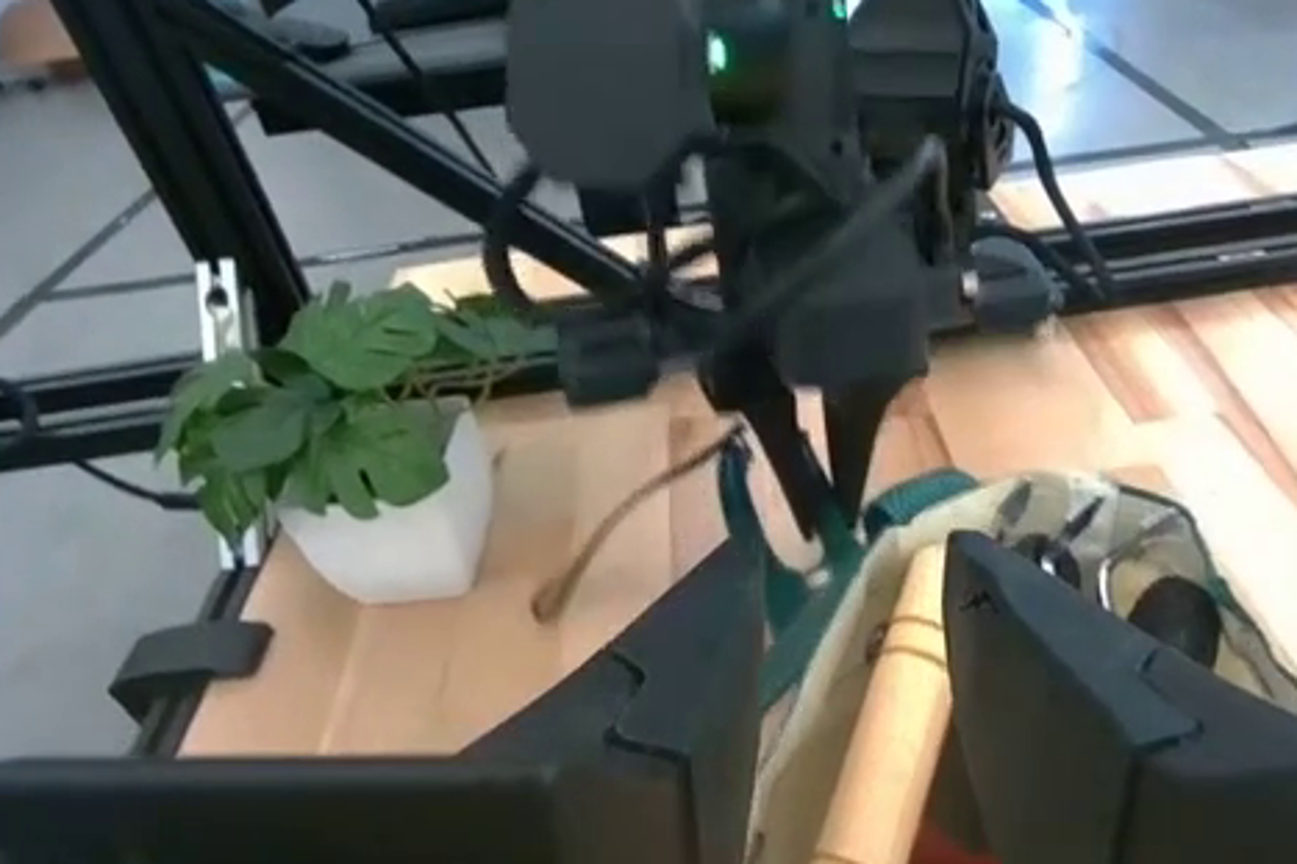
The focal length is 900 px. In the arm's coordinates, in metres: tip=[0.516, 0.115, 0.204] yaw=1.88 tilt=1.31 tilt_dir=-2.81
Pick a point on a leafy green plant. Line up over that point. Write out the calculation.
Leafy green plant: pixel (340, 395)
Where the gripper would land: below the image
Gap right in the image ≈ -0.179 m
Gap up in the image ≈ 0.192 m
Image right, in the arm's axes = (cos(yaw), sin(yaw)) = (cos(1.88), sin(1.88)) = (-0.304, 0.953)
Image up, in the arm's axes = (-sin(yaw), cos(yaw)) = (-0.953, -0.304)
Move = gap right × image right + gap up × image up = -0.179 × (-0.304, 0.953) + 0.192 × (-0.953, -0.304) = (-0.129, -0.229) m
Target = tip + move = (0.516, 0.115) + (-0.129, -0.229) = (0.387, -0.114) m
Distance to move = √((-0.129)² + (-0.229)²) = 0.263 m
Lined up to begin with (within 0.02 m)? 0.263 ≥ 0.02, so no
